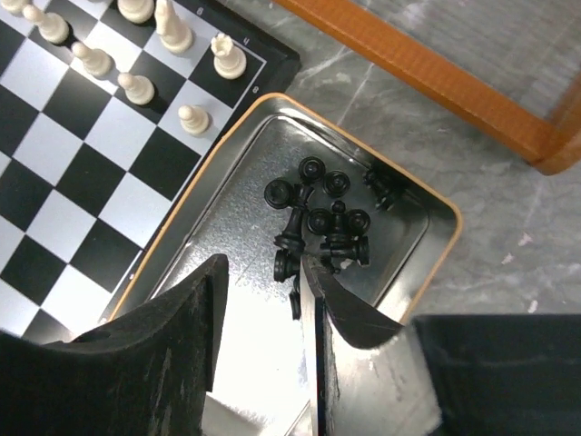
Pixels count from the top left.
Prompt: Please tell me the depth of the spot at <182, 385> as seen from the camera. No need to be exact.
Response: The depth is 4 in.

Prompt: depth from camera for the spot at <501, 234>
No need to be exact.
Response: The camera is 9 in from the spot at <501, 234>.

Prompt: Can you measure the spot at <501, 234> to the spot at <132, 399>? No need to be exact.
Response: Around 9 in.

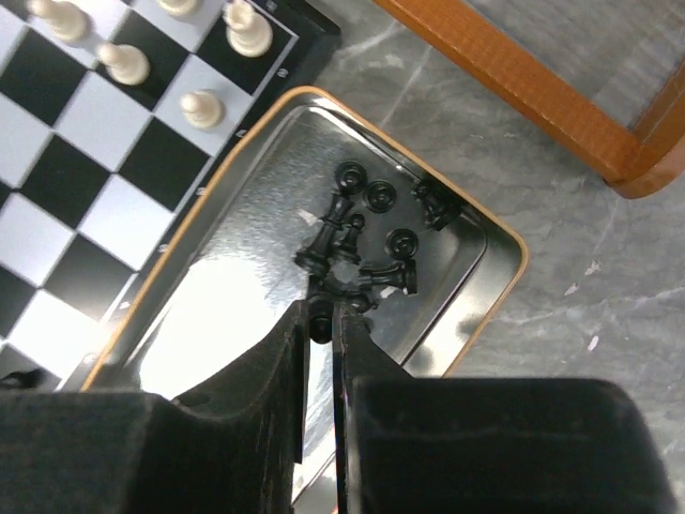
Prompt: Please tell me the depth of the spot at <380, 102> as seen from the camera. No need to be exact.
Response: The depth is 9 in.

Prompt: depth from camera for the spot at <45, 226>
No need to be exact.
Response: The camera is 8 in from the spot at <45, 226>.

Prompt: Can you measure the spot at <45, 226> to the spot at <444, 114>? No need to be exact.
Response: Around 8 in.

